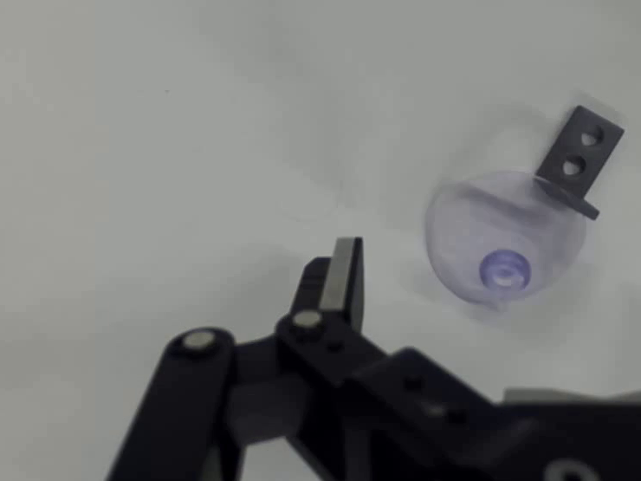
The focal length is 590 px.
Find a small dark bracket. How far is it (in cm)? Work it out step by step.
Location: (589, 136)
Endpoints: (562, 202), (608, 119)
Apparent span = √((608 − 562)² + (202 − 119)²) = 95 px
Physical span ≈ 2.7 cm
Depth = focal length × physical span ÷ apparent span = 590 × 2.7 ÷ 95 = 16.8 cm
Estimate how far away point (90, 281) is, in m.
0.170
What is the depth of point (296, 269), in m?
0.174
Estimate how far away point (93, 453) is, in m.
0.182
